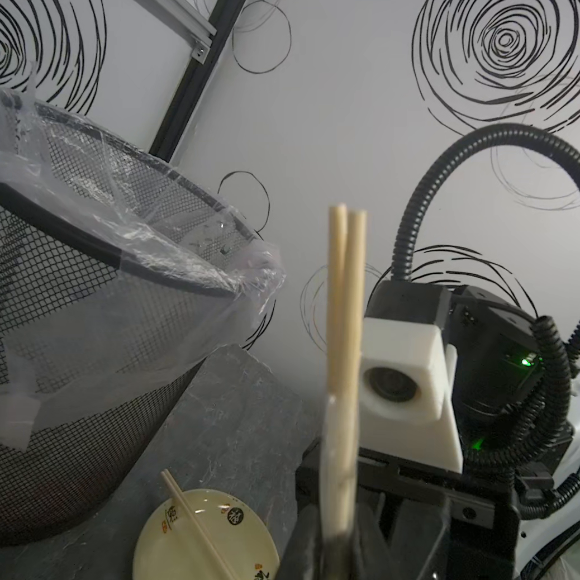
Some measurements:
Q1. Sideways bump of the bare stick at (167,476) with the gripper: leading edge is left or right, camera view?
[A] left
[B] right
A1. [A] left

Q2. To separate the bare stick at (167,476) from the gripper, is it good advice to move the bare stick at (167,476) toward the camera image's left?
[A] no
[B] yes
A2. [B] yes

